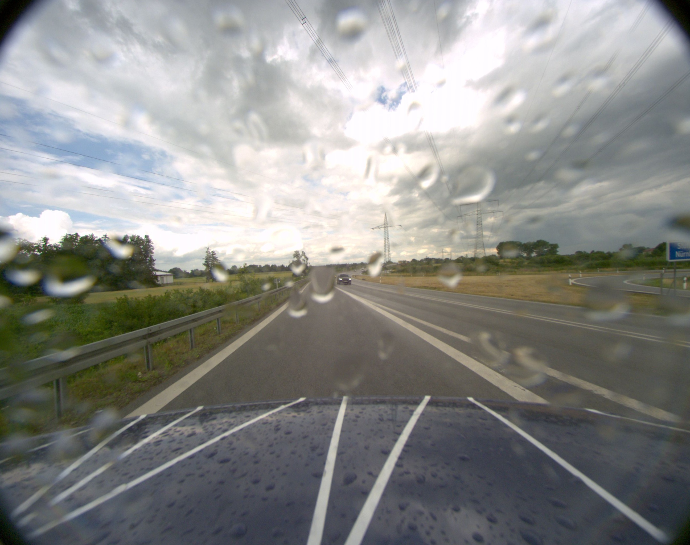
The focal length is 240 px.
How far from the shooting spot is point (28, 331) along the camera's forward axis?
748 centimetres

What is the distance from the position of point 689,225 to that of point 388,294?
13.3 metres

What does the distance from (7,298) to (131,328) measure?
241ft

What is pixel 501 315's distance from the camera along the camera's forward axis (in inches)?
347

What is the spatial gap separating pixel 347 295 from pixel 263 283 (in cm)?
906

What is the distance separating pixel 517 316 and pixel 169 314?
1191cm

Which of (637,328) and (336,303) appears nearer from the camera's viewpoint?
(637,328)

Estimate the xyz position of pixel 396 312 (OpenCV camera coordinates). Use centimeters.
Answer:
(200, 148, 973)

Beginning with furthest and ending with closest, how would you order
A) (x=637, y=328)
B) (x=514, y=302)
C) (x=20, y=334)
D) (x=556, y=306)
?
(x=514, y=302), (x=556, y=306), (x=20, y=334), (x=637, y=328)

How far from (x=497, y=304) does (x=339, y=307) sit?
7.83 m

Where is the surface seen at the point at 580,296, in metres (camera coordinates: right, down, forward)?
(15.40, 1.38, 15.93)

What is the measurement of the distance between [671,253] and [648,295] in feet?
27.8

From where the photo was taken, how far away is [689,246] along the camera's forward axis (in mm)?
9098

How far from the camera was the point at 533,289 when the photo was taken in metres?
21.2

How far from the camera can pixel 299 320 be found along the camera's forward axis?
28.9ft

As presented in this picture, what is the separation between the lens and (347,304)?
12611 millimetres

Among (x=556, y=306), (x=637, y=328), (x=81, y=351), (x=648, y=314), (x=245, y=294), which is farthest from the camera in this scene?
(x=245, y=294)

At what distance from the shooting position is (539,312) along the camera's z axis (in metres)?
9.69

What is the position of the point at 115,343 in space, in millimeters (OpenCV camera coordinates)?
(-6717, 1973, 7041)

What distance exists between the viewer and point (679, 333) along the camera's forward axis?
20.4 ft

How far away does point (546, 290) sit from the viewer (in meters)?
20.1

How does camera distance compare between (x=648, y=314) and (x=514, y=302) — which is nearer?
(x=648, y=314)

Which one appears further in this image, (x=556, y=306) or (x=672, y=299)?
(x=672, y=299)
